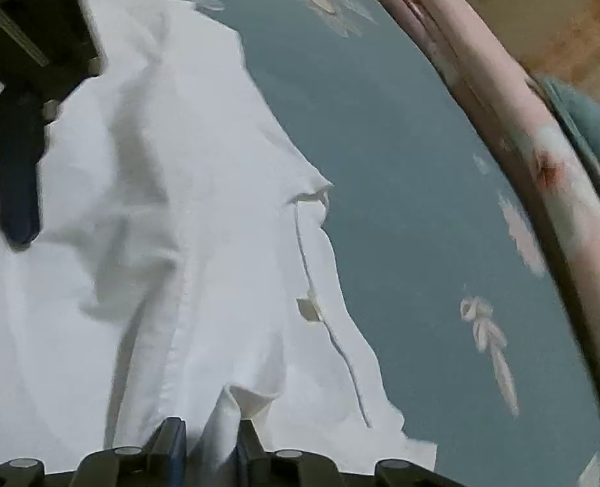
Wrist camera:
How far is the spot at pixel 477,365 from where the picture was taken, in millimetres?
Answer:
358 millimetres
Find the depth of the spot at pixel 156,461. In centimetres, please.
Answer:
9.5 centimetres
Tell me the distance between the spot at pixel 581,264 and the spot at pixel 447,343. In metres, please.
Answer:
0.559 metres
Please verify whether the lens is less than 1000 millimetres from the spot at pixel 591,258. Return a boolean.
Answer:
true
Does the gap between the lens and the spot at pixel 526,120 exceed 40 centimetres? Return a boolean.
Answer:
true
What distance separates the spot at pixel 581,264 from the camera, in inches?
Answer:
29.2 inches
